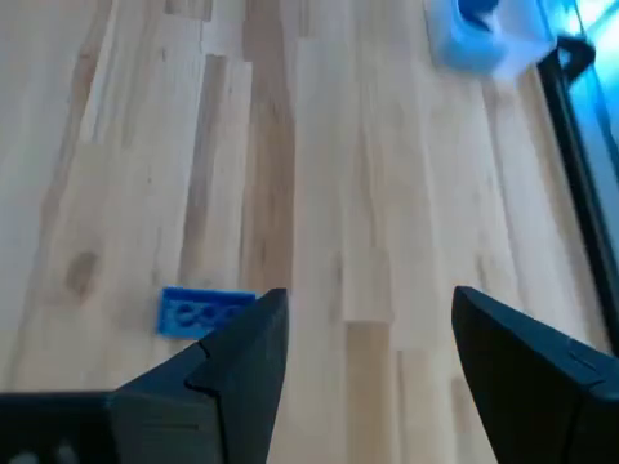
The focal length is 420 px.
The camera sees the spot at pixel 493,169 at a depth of 447 millimeters.
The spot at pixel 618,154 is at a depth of 523 millimeters.
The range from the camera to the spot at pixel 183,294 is 298 millimeters.
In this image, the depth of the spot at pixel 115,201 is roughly 332 millimeters.
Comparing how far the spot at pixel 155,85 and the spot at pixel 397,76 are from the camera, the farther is the spot at pixel 397,76.
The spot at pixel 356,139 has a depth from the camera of 415 millimeters.
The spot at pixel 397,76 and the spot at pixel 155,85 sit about 254 millimeters from each other.
